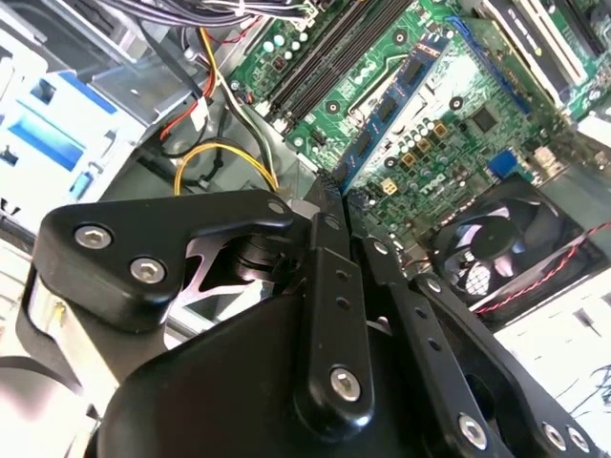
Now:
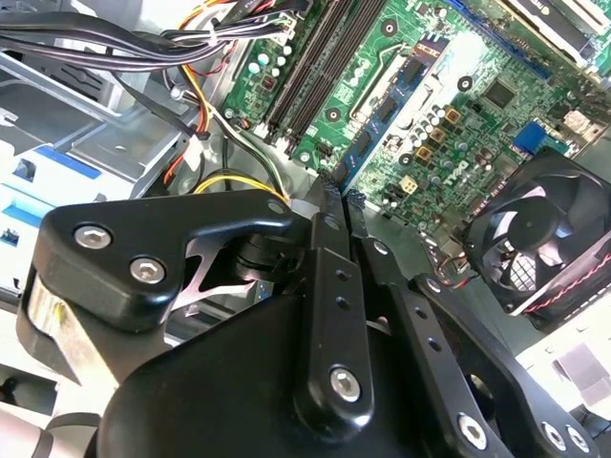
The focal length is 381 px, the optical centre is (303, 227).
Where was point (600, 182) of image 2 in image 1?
[556, 211]
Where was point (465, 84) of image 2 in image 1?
[456, 104]
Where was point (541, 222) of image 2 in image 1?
[501, 238]
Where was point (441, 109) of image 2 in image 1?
[431, 122]
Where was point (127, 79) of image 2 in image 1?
[147, 29]
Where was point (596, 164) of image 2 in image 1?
[555, 196]
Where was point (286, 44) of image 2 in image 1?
[304, 31]
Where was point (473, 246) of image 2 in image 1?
[437, 252]
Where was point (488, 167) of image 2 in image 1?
[462, 183]
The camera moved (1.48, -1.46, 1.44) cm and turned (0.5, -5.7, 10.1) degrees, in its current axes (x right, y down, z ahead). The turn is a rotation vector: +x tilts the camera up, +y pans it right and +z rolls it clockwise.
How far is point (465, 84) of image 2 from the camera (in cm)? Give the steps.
Same point in image 1: (456, 104)
Lens distortion: small
Corrected for the turn = (456, 104) rotated by (-0.5, 5.7, -10.1) degrees = (476, 73)
Parallax in x = 476 - 465 = 11 px
Pixels from centre = 476 - 303 = 173 px
Depth = (focal length · move right - pixels from centre · move ahead) / parallax = (381 · 1.48 - 173 · 1.44) / 11 = (563.88 - 249.12) / 11 = 314.76 / 11 = 28.6 cm
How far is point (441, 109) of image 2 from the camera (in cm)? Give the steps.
Same point in image 1: (431, 122)
Lens distortion: small
Corrected for the turn = (431, 122) rotated by (-0.5, 5.7, -10.1) degrees = (453, 97)
Parallax in x = 453 - 441 = 12 px
Pixels from centre = 453 - 303 = 150 px
Depth = (focal length · move right - pixels from centre · move ahead) / parallax = (381 · 1.48 - 150 · 1.44) / 12 = (563.88 - 216) / 12 = 347.88 / 12 = 29.0 cm
